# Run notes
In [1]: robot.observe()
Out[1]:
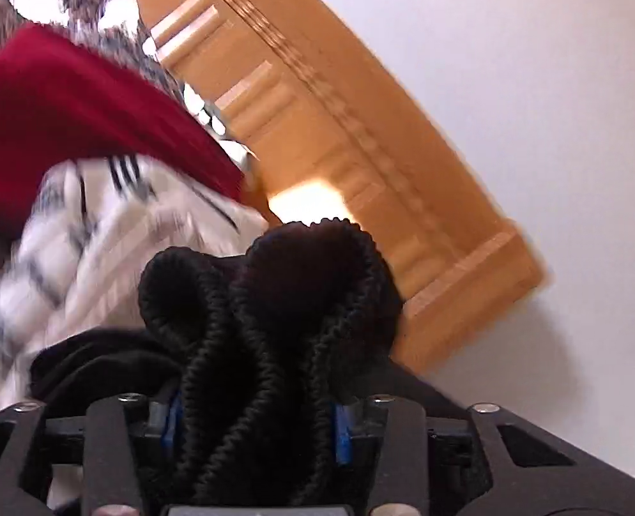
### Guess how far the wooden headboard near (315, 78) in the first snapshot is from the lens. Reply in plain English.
Roughly 710 mm.

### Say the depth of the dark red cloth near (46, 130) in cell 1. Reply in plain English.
Somewhere near 314 mm.

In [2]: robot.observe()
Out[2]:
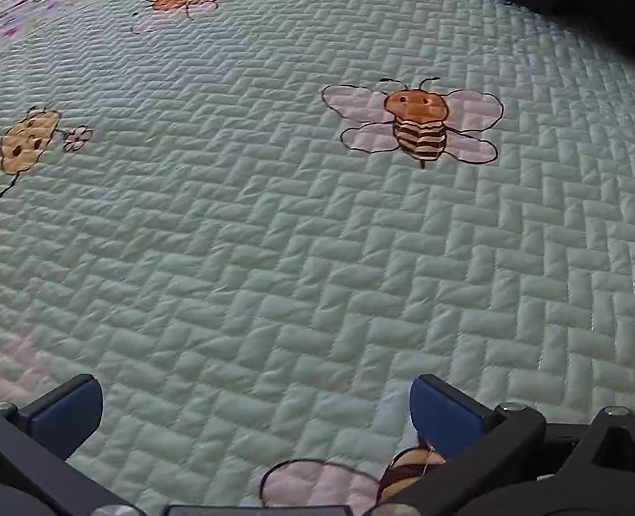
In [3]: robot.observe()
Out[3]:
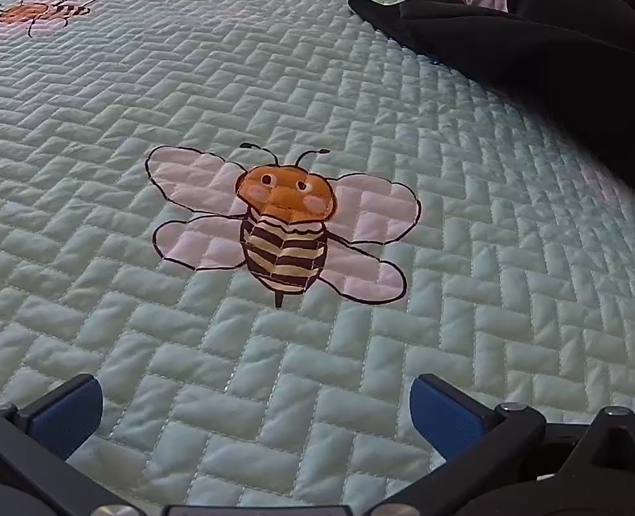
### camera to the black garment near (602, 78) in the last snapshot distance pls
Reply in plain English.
The black garment near (602, 78) in the last snapshot sits about 320 mm away.

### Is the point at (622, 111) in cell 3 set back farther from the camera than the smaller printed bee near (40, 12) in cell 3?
no

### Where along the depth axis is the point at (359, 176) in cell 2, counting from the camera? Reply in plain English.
Its depth is about 333 mm.

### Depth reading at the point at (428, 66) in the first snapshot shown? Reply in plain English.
Maybe 828 mm.

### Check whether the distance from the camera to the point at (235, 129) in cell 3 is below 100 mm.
no

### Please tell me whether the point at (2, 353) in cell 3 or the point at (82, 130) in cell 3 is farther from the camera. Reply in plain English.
That would be the point at (82, 130) in cell 3.

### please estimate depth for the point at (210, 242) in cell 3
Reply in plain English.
I'd say 212 mm.

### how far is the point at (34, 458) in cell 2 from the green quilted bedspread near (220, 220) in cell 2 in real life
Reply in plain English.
The distance is about 258 mm.

